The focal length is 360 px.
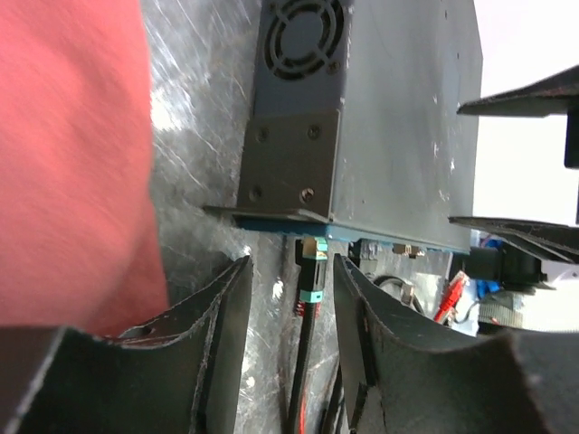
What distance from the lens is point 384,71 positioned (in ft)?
0.543

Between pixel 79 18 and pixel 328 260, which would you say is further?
pixel 328 260

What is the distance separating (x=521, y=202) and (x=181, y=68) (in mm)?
918

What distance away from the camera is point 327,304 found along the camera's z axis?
0.227m

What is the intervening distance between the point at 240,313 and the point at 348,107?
84mm

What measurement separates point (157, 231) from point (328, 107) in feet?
0.244

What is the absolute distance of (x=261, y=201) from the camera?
14.2 centimetres

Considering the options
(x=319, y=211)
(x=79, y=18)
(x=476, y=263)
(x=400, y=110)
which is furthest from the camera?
(x=476, y=263)

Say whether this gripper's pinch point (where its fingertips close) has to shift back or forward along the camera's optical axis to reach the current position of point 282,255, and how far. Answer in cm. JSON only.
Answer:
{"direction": "forward", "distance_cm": 3.0}

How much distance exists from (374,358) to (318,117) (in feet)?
0.293

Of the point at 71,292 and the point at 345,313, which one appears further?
the point at 345,313

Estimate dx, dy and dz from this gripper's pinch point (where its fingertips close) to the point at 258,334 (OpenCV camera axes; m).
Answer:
(-0.015, 0.036, 0.016)

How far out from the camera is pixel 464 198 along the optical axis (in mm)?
418

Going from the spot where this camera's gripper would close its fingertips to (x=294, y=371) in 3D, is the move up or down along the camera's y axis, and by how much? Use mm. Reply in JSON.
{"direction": "down", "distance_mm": 66}

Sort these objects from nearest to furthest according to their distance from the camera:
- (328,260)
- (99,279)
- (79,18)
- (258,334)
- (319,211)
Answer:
(79,18) < (99,279) < (319,211) < (258,334) < (328,260)

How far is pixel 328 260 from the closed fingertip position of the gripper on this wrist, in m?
0.077

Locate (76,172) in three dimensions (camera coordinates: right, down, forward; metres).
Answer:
(-0.054, -0.011, 0.087)

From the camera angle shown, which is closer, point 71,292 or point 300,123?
point 71,292

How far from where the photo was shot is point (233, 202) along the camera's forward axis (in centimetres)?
14.6

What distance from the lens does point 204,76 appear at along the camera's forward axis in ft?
0.423

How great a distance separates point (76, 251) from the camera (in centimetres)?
9.2

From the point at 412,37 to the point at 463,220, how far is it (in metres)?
0.125

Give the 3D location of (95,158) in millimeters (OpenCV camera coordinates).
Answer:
(-51, -15, 90)

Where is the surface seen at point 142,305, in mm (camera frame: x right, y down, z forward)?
(-49, 28, 112)

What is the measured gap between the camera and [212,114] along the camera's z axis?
134mm

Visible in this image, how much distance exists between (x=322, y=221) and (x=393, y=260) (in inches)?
9.16

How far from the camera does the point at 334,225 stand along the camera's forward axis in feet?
0.426
